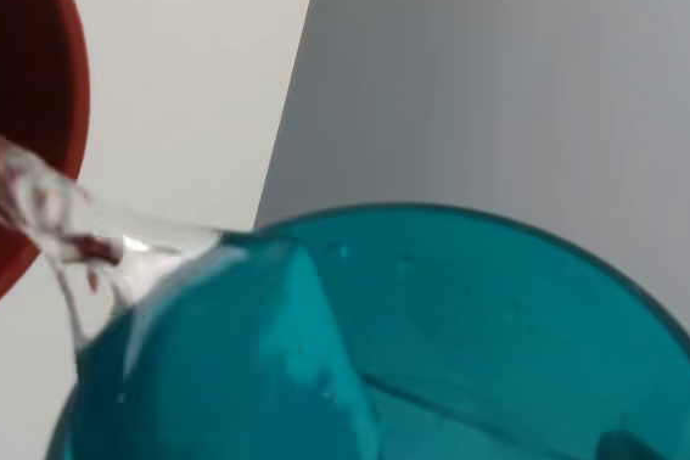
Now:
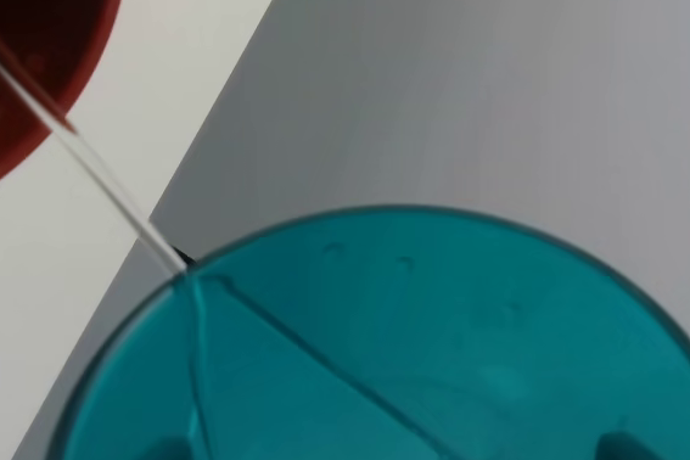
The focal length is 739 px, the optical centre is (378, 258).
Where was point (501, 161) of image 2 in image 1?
[575, 157]
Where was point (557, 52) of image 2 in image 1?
[602, 33]
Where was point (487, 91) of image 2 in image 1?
[540, 94]
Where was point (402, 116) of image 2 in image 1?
[460, 143]
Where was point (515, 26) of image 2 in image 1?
[550, 21]
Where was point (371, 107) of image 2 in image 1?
[428, 144]
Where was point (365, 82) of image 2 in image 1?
[416, 121]
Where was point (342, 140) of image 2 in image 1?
[408, 184]
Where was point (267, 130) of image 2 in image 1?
[335, 196]
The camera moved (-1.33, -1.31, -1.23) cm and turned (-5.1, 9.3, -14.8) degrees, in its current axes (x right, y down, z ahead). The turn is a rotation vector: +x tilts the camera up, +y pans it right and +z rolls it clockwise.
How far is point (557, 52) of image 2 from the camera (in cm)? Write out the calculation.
In image 1: (602, 33)
Lens distortion: small
Without the rotation = (602, 33) rotated by (5.1, -9.3, 14.8) degrees = (539, 20)
Disparity in y = 20 − 52 = -32 px
Pixels from centre = 20 − 258 = -238 px
Depth = (focal length × move down − pixels from centre × move ahead) / disparity = (739 × (-1.31) − (-238) × (-1.23)) / (-32) = (-968.09 − 292.74) / (-32) = -1260.83 / (-32) = 39.4 cm
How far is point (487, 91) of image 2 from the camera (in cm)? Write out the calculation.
In image 1: (540, 94)
Lens distortion: small
Without the rotation = (540, 94) rotated by (5.1, -9.3, 14.8) degrees = (465, 61)
Disparity in y = 61 − 91 = -30 px
Pixels from centre = 61 − 258 = -197 px
Depth = (focal length × move down − pixels from centre × move ahead) / disparity = (739 × (-1.31) − (-197) × (-1.23)) / (-30) = (-968.09 − 242.31) / (-30) = -1210.4 / (-30) = 40.3 cm
